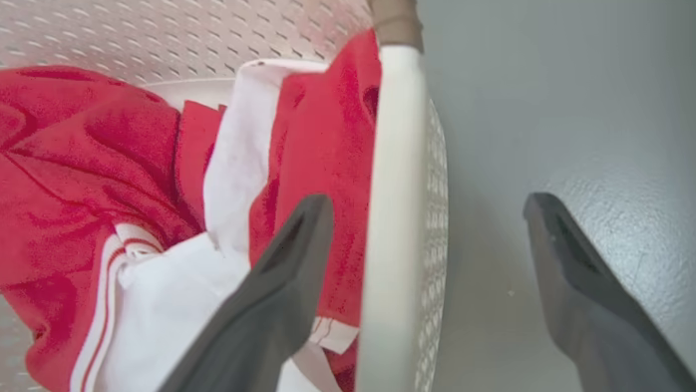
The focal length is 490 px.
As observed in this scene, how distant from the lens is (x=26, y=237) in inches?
8.20

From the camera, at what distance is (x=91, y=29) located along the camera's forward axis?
21.7 centimetres

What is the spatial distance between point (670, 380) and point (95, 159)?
0.212 meters

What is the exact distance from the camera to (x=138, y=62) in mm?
233

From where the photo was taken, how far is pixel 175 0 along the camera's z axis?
197 mm

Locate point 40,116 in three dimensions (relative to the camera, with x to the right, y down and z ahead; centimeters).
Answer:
(-12.7, -3.4, 21.7)

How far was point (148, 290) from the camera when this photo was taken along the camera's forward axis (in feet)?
0.650

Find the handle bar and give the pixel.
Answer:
(389, 209)

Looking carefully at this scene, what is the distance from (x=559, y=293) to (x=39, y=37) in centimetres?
23.5

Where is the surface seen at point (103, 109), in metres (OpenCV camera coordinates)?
(-0.101, -0.037, 0.215)

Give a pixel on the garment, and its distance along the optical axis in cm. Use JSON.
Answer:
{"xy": [73, 191], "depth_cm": 20.4}

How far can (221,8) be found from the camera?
195mm

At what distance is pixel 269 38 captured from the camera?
7.99 inches

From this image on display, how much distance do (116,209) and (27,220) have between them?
0.109 feet

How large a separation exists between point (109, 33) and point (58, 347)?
0.133 m

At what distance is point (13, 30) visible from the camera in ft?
0.711
